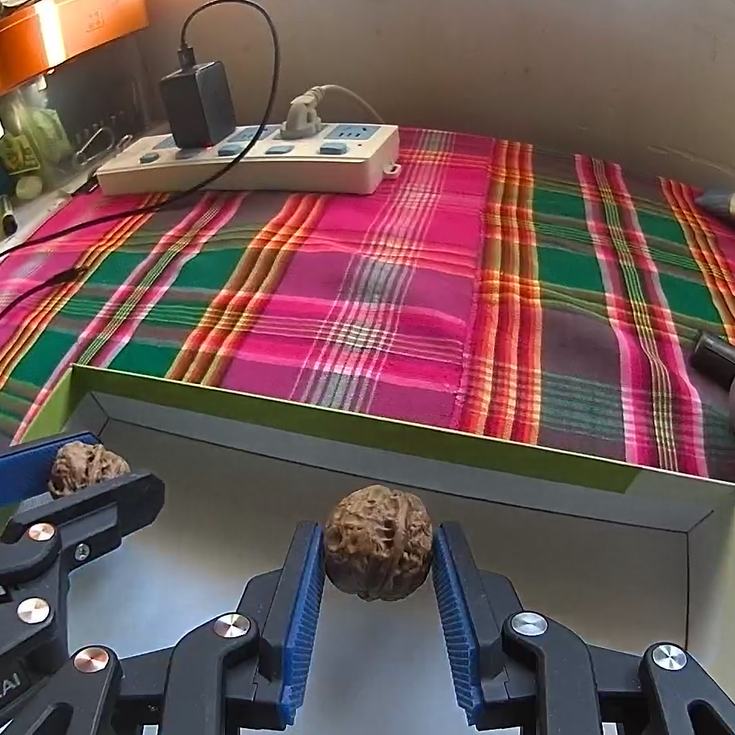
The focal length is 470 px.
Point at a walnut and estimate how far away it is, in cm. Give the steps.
Position in the image: (378, 534)
Edge pixels: (325, 542), (431, 542)
Size in the image = 431 − 325 = 106 px
True size ≈ 2.5 cm
Distance = focal length × true size ÷ size in the image = 470 × 2.5 ÷ 106 = 11.1 cm
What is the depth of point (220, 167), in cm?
29.0
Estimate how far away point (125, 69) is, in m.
0.38
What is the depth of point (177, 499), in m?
0.16
